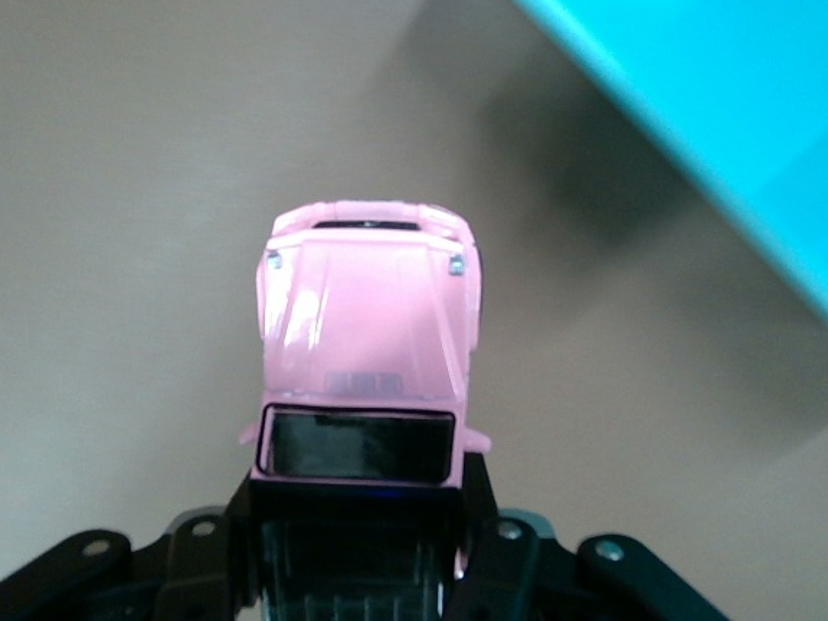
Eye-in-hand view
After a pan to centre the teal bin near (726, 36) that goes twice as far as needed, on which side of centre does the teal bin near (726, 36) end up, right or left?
left
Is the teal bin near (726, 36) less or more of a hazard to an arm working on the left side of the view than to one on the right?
less
